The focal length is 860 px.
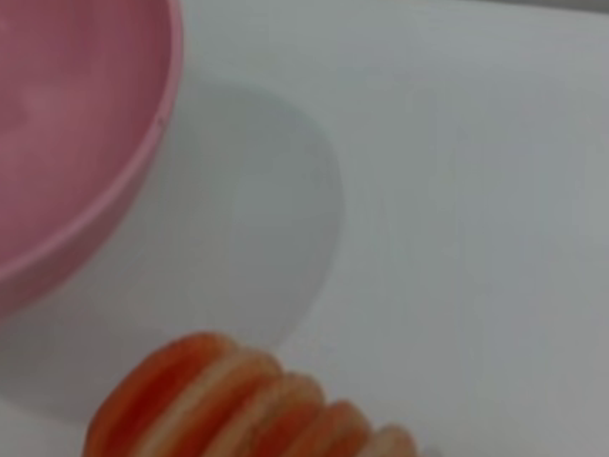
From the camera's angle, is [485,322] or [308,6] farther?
[308,6]

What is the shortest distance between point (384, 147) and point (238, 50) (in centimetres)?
8.5

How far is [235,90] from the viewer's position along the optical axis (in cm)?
37.3

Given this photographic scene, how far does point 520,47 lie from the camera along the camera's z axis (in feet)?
1.225

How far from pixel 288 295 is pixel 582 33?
0.172 metres

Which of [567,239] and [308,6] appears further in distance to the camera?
[308,6]

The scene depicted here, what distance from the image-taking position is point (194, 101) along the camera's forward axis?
0.370 m

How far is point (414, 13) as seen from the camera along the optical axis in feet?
1.278

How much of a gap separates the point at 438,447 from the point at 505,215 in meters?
0.095

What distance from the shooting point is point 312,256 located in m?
0.325

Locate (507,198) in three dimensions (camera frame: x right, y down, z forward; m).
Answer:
(0.077, -0.011, 0.333)

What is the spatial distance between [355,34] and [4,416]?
0.714 ft

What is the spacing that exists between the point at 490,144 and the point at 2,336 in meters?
0.201

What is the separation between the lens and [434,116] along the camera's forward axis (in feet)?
1.176

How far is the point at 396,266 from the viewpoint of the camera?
321mm

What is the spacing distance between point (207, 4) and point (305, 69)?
6.4cm

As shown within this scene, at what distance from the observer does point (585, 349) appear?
296 mm

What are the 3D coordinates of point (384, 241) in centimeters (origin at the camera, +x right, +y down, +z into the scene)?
(3.0, 0.5, 32.7)

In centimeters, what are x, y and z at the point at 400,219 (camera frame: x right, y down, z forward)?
(3.7, -0.3, 33.2)

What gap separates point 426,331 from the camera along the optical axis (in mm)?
305

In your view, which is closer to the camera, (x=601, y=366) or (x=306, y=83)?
(x=601, y=366)
